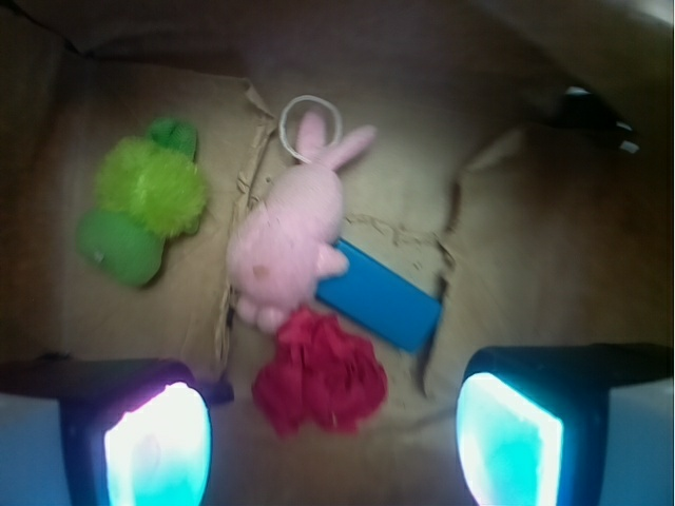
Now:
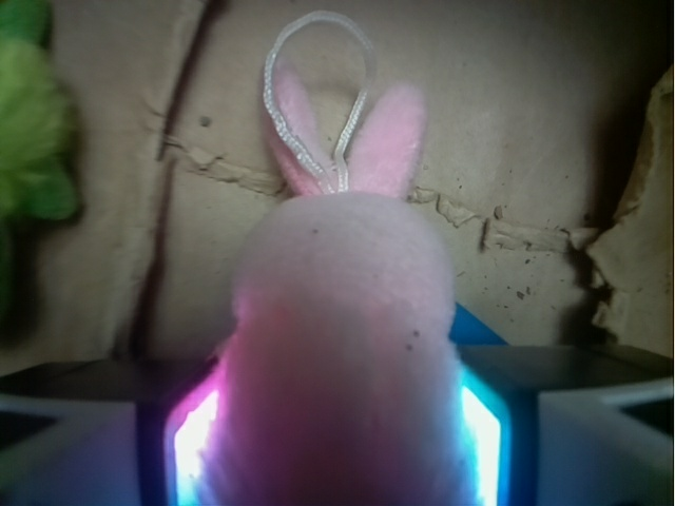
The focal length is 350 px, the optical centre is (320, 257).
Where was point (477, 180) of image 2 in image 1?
[391, 212]
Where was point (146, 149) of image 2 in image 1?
[240, 200]
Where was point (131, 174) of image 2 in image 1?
[233, 211]
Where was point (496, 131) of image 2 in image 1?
[400, 189]
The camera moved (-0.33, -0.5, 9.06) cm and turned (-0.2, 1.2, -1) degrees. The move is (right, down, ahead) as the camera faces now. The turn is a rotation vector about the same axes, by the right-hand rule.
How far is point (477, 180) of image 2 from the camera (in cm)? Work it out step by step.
In image 1: (391, 212)
Lens distortion: small
With the camera's turn undone = (391, 212) rotated by (0.2, -1.2, 1) degrees = (384, 212)
Parallax in x = 384 − 477 = -93 px
Pixels from centre = 384 − 320 = 64 px
Depth = (focal length × move right − pixels from centre × move ahead) ÷ parallax = (350 × (-0.33) − 64 × 9.06) ÷ (-93) = (-115.5 − 579.84) ÷ (-93) = -695.34 ÷ (-93) = 7.5 cm
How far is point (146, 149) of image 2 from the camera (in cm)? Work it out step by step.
In image 1: (240, 200)
Lens distortion: small
With the camera's turn undone = (240, 200) rotated by (0.2, -1.2, 1) degrees = (233, 197)
Parallax in x = 233 − 146 = 87 px
Pixels from centre = 233 − 320 = -87 px
Depth = (focal length × move right − pixels from centre × move ahead) ÷ parallax = (350 × (-0.33) − (-87) × 9.06) ÷ 87 = (-115.5 − (-788.22)) ÷ 87 = 672.72 ÷ 87 = 7.7 cm
